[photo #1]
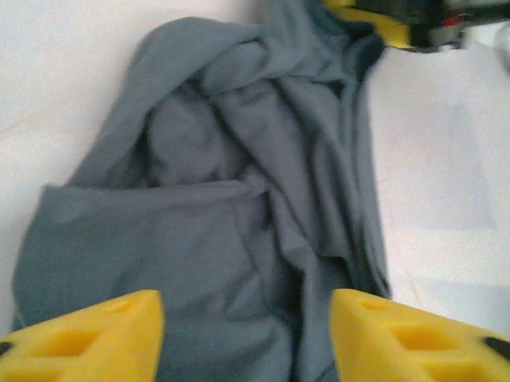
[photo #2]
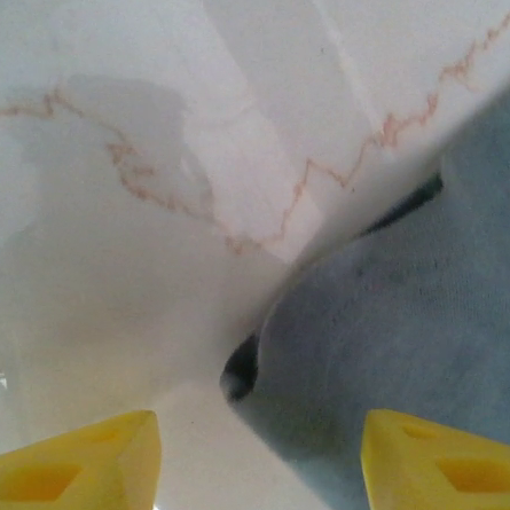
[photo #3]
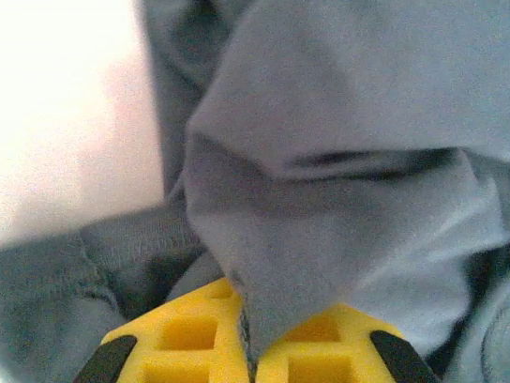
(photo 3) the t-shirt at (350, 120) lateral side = Right
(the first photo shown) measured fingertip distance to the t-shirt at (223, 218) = 10 cm
